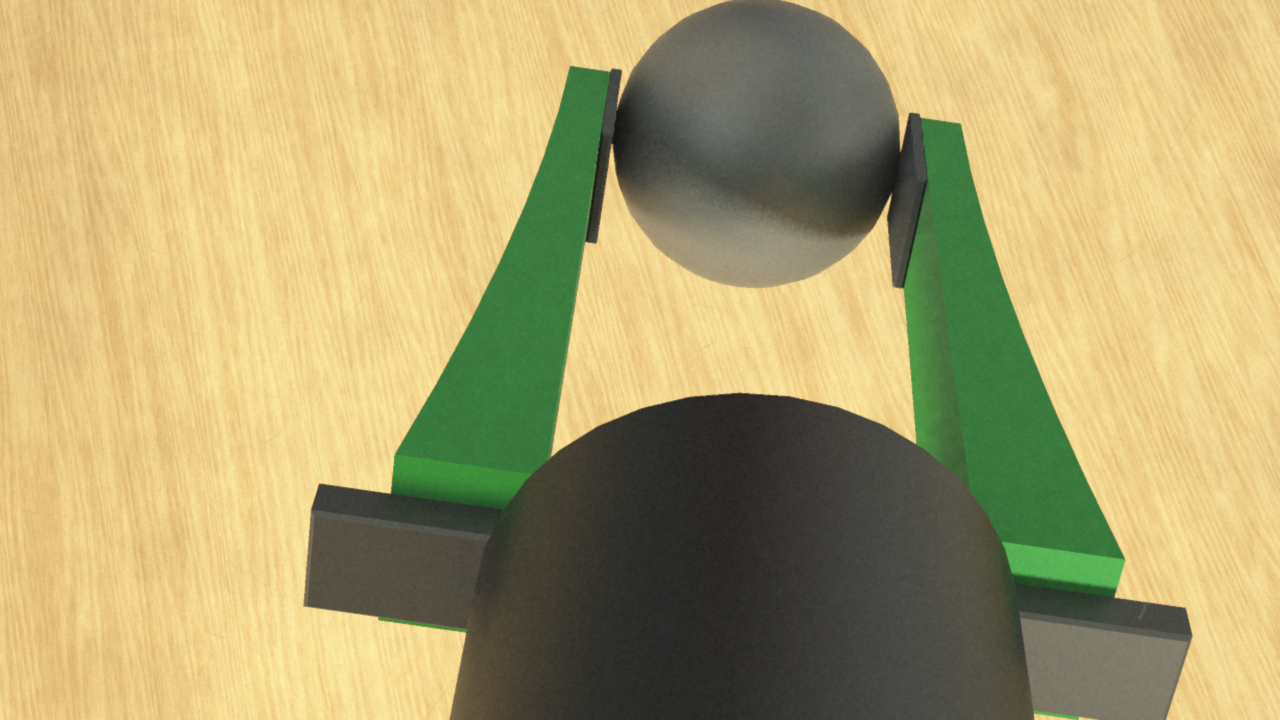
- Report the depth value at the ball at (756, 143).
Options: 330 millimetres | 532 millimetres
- 330 millimetres
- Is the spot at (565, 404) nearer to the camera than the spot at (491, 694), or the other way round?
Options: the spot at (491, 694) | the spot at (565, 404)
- the spot at (491, 694)
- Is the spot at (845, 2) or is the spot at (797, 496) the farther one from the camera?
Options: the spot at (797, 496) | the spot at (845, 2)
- the spot at (845, 2)
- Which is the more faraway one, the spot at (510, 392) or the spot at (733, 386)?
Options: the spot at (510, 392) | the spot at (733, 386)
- the spot at (733, 386)
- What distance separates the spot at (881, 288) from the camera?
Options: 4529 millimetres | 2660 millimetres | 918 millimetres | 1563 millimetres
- 1563 millimetres
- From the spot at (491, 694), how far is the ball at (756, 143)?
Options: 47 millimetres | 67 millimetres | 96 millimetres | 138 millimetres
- 138 millimetres
